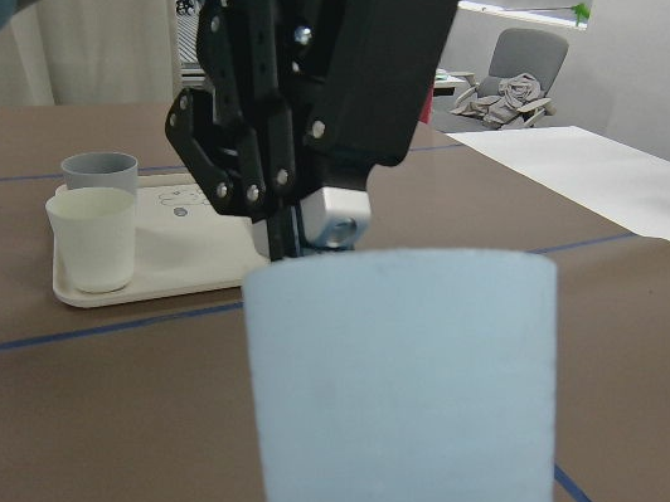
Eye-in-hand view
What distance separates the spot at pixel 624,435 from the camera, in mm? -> About 431 millimeters.
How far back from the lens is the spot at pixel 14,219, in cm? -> 70.1 centimeters.
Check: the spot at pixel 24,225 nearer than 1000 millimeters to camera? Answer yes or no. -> Yes.
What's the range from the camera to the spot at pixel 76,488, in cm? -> It's about 36.6 centimeters away.
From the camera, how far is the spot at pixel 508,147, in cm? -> The camera is 145.7 centimeters from the spot at pixel 508,147.
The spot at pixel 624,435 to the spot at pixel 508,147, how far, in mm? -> I get 1122 millimeters.
